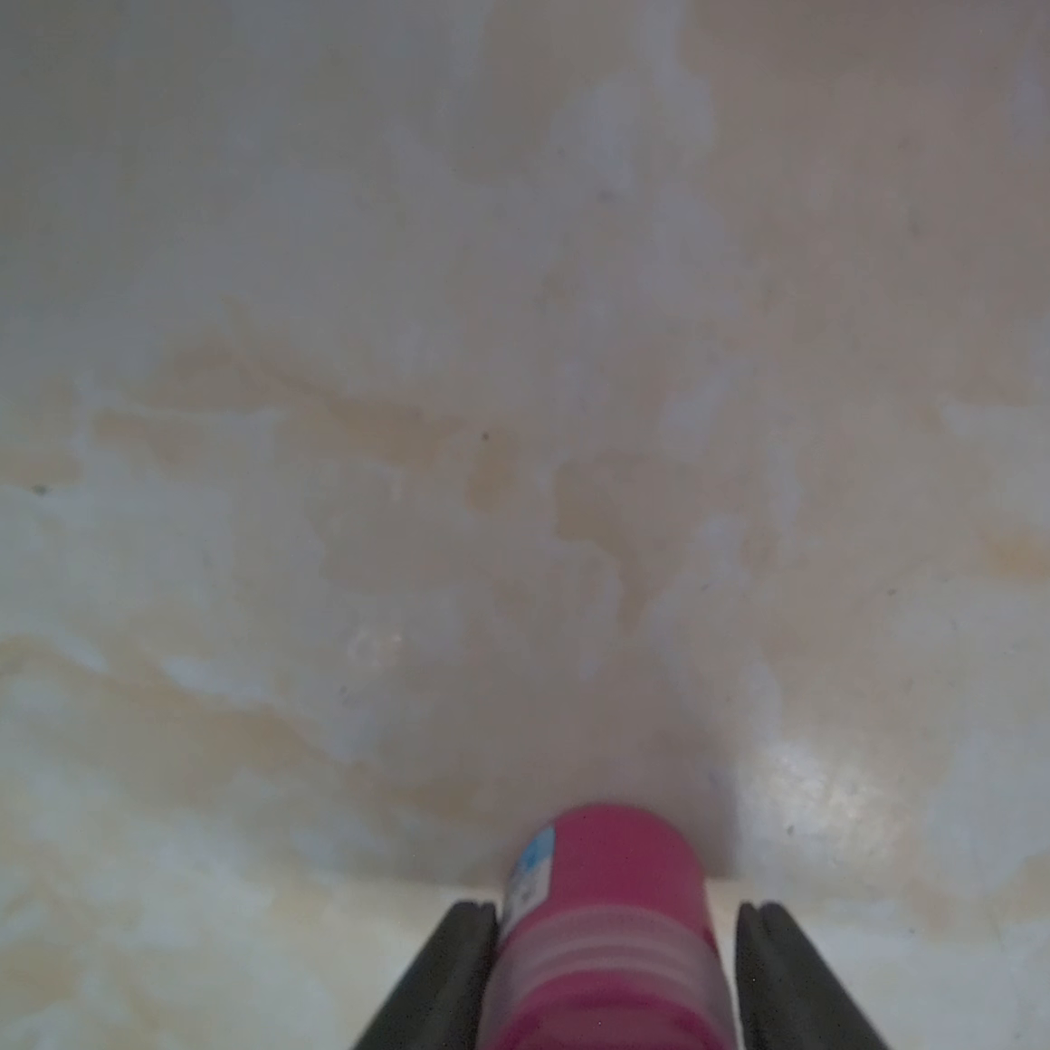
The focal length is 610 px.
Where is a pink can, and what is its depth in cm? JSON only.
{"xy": [606, 1005], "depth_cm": 6.8}
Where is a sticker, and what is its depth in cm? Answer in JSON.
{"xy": [528, 884], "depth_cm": 8.8}
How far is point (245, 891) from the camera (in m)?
0.100
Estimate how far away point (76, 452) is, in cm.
8.2
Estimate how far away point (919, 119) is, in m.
0.073
